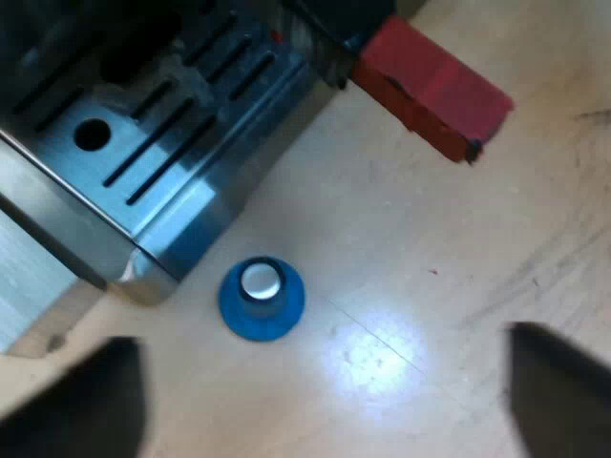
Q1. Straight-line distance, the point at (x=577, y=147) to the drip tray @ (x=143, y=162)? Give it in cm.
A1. 27.7

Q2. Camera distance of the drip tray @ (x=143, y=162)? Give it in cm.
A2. 30.5

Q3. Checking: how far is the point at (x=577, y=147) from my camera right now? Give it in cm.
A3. 38.7

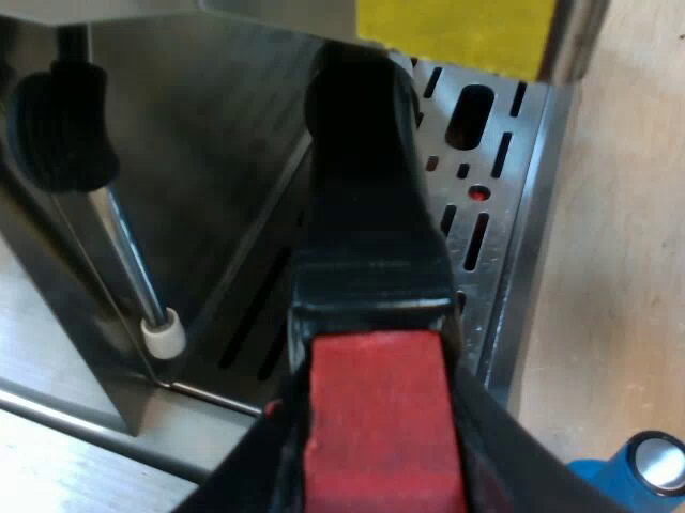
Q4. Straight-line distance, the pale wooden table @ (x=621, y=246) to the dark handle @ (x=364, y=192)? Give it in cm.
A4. 29.7

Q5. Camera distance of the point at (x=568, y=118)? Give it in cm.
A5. 35.7

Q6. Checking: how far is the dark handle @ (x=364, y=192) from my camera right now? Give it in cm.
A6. 11.4

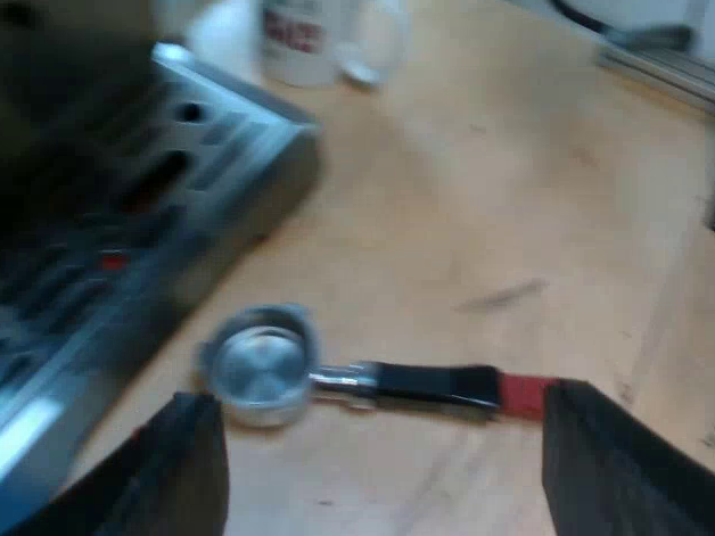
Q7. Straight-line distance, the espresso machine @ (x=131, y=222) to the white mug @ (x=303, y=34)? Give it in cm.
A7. 21.1

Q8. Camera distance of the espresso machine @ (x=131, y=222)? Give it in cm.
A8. 37.1

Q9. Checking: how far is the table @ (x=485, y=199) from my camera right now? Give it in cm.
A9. 49.2

